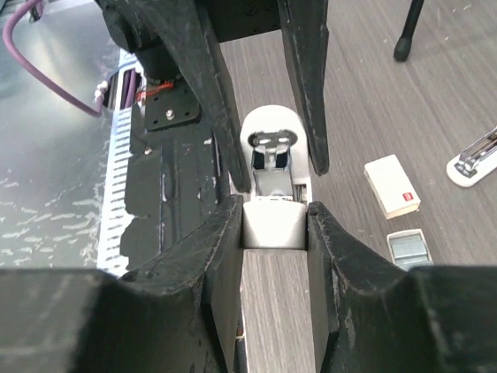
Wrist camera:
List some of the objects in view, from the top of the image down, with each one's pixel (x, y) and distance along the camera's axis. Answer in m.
1. small white box: [396, 195], 0.343 m
2. small white box: [409, 249], 0.317 m

